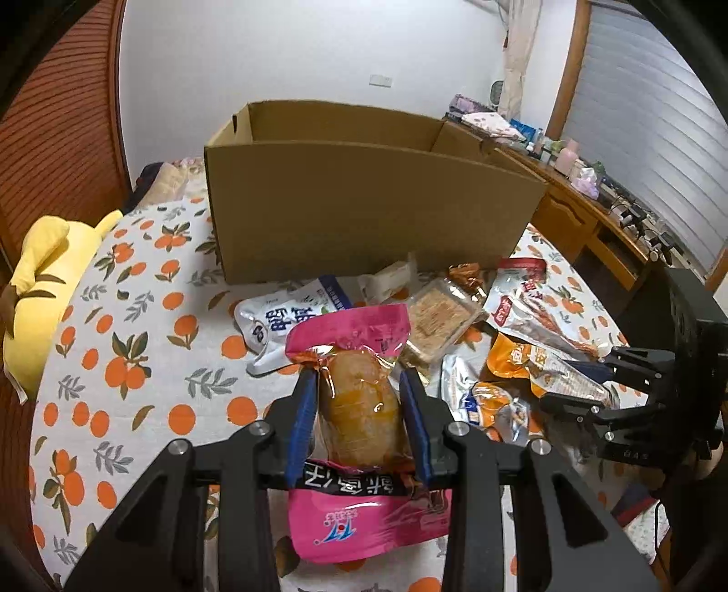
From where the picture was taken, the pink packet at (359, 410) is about 101mm away.
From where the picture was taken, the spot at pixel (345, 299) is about 213mm away.
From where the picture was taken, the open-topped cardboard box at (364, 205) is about 196mm away.
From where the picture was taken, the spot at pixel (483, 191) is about 209mm away.
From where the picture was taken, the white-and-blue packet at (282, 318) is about 185mm away.
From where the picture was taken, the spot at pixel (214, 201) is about 162mm away.
